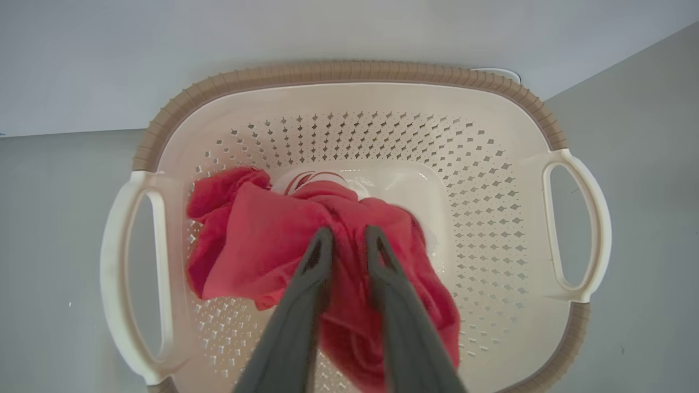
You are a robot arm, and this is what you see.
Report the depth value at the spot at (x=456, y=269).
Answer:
Approximately 24.1 centimeters.
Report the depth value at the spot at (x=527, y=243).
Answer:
Approximately 19.1 centimeters.
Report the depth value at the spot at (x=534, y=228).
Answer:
Approximately 18.5 centimeters.
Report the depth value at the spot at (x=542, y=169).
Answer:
Approximately 17.5 centimeters.
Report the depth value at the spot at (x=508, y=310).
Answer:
Approximately 19.6 centimeters.
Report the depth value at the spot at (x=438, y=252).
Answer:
Approximately 26.1 centimeters.
